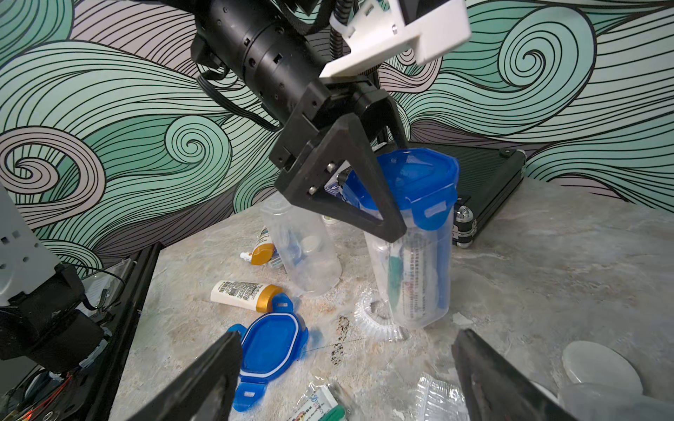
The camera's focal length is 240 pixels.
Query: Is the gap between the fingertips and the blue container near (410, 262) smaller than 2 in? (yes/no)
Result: no
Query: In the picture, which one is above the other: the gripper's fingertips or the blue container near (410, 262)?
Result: the blue container near (410, 262)
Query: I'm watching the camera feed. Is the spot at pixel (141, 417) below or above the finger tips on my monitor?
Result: below
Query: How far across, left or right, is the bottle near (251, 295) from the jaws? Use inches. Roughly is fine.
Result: left 5
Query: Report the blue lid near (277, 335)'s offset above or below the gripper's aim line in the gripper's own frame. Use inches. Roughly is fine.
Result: down 7
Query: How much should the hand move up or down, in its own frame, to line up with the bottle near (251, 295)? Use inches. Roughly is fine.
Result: down 7
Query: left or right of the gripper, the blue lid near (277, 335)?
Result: left
